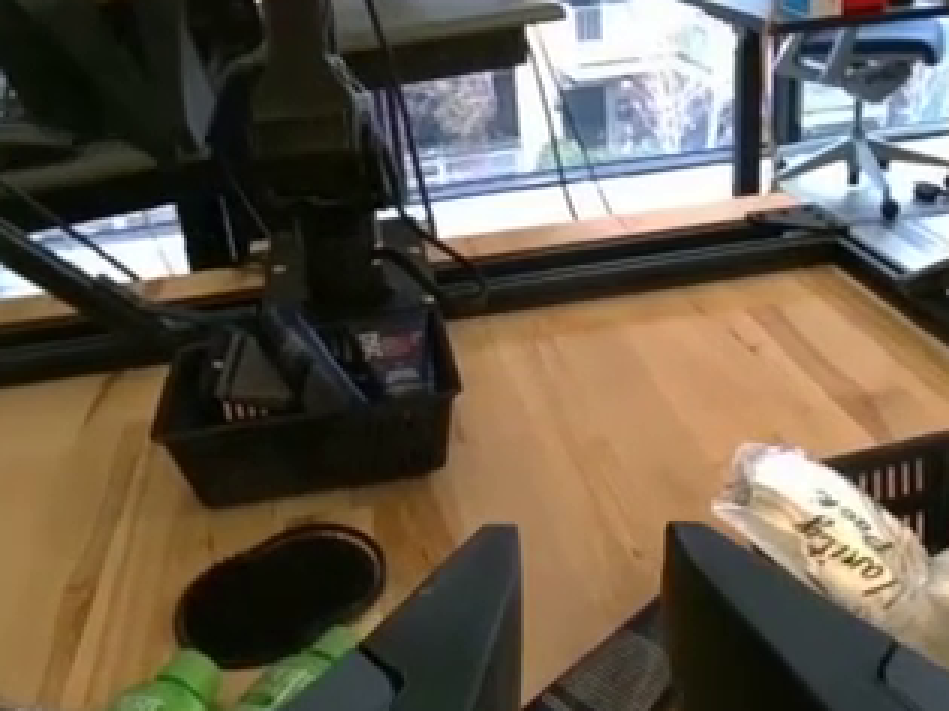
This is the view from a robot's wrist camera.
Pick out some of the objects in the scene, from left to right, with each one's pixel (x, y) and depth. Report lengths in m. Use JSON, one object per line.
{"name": "black plastic basket", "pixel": [224, 462], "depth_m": 0.489}
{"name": "black round coaster", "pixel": [266, 604], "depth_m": 0.428}
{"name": "white plastic-wrapped package", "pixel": [796, 510], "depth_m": 0.340}

